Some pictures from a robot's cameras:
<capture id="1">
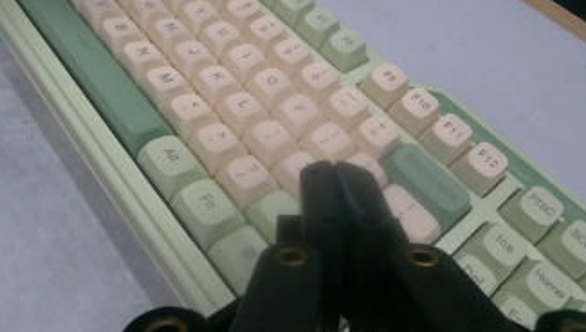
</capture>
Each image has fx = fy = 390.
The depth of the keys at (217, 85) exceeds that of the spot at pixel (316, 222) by 8.7 centimetres.
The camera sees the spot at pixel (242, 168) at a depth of 14.4 centimetres.
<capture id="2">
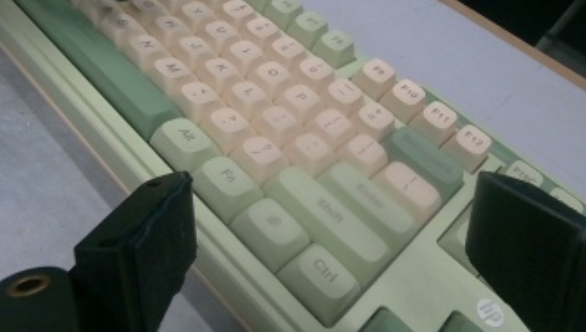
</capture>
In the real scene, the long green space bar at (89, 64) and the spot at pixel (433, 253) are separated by 15.6 centimetres, point to point.
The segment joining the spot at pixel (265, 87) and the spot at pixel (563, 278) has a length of 13.9 centimetres.
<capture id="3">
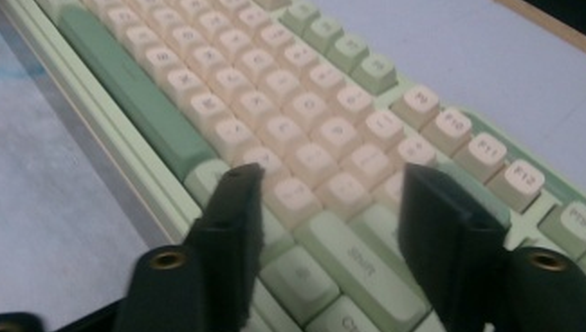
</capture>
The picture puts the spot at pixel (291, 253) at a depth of 13.1 centimetres.
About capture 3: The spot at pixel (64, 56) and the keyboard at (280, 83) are 10.2 centimetres apart.
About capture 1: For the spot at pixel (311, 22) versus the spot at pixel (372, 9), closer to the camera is the spot at pixel (311, 22).
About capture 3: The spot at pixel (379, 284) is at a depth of 12.7 centimetres.
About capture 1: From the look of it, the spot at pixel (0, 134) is 16.7 centimetres from the camera.
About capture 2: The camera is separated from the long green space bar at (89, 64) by 16.3 centimetres.
